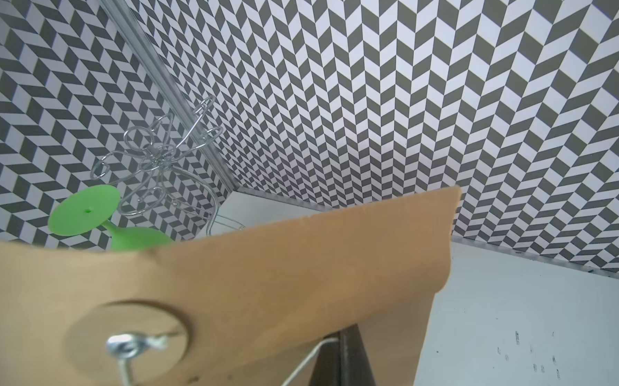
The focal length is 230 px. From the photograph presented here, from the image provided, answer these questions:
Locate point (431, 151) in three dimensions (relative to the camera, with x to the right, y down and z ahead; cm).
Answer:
(22.5, -7.1, 41.5)

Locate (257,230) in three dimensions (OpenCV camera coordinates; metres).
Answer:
(-0.015, 0.010, 0.067)

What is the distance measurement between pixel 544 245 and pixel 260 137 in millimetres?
662

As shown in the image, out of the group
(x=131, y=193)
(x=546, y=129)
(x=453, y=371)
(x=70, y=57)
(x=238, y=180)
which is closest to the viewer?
(x=546, y=129)

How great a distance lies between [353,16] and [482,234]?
47.9 cm

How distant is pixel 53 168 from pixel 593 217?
0.971 meters

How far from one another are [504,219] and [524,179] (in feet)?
0.329

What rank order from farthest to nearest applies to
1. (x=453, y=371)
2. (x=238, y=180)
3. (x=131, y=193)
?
1. (x=238, y=180)
2. (x=131, y=193)
3. (x=453, y=371)

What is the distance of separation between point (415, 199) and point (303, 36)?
395 millimetres

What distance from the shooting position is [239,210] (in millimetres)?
743

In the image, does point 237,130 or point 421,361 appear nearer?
point 421,361

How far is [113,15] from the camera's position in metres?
0.500

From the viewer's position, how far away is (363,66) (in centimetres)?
37.2

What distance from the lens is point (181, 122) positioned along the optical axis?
0.662 meters

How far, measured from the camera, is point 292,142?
569mm

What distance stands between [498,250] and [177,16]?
800 millimetres

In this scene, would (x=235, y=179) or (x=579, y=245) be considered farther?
(x=235, y=179)

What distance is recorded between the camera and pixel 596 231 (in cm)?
36.5

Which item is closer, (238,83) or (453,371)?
(453,371)

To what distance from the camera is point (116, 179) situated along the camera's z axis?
568 millimetres

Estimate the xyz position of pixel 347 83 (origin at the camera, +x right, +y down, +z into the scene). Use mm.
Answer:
(68, -179, 405)

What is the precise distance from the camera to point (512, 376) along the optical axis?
0.353m

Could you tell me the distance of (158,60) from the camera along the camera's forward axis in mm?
573
